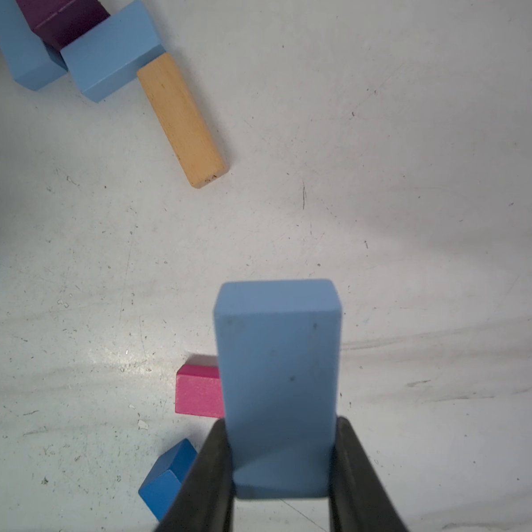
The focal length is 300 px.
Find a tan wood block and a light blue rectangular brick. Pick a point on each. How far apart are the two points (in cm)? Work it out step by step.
Tan wood block: at (167, 91), depth: about 18.7 cm
Light blue rectangular brick: at (105, 58), depth: about 18.7 cm
Gap in the image plane: about 4.3 cm
Depth gap = 18.7 - 18.7 = 0.0 cm
Distance = sqrt(gap in the image plane^2 + depth gap^2) = sqrt(4.3^2 + 0.0^2) = 4.3 cm
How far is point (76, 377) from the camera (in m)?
0.225
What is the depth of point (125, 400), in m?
0.225
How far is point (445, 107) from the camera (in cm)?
19.4
